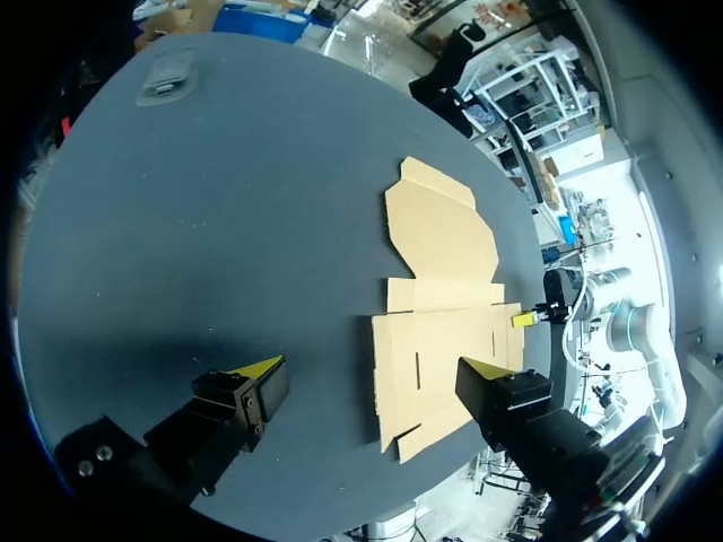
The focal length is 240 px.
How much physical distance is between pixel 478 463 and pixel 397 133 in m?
2.147

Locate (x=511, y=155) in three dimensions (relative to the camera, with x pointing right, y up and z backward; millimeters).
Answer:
(2077, 1843, -2750)

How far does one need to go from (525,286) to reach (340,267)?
0.524 meters

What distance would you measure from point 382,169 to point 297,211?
0.457ft

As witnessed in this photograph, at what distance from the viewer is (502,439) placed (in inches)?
2.39

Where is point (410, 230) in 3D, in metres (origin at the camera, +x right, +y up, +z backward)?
(0.049, 0.061, -0.294)

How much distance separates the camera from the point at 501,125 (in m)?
1.313

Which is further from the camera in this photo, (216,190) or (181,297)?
(216,190)

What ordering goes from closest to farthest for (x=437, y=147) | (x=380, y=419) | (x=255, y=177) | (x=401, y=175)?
(x=255, y=177), (x=380, y=419), (x=401, y=175), (x=437, y=147)

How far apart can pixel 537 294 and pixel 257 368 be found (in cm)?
73.6

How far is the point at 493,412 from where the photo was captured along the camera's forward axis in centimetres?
7.2

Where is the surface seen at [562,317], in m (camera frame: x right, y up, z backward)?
(0.375, -0.077, -0.354)

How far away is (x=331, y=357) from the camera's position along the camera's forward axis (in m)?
0.203

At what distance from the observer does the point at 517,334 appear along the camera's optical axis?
0.435 meters

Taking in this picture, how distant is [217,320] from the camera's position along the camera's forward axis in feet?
0.503

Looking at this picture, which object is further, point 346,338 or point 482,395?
point 346,338

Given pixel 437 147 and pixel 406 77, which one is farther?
pixel 406 77

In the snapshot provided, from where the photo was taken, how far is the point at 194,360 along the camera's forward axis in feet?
0.443

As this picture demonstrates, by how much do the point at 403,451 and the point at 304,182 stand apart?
31.3 centimetres

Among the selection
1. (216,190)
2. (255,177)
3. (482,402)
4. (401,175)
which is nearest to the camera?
(482,402)

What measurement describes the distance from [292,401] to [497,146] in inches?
149.40

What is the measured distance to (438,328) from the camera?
289mm

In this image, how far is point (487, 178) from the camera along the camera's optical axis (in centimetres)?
51.0
